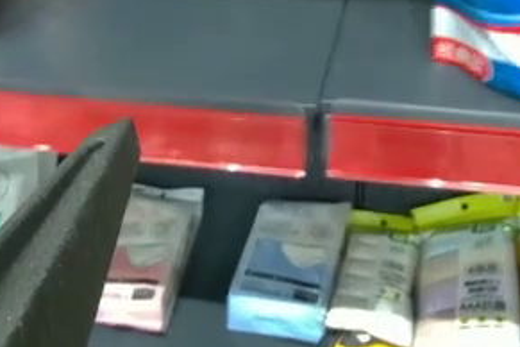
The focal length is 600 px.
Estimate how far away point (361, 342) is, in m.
0.69
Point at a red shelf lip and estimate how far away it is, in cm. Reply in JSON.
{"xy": [199, 138], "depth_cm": 37.8}
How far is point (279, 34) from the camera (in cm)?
43.1
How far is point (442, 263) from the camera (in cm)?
71.5
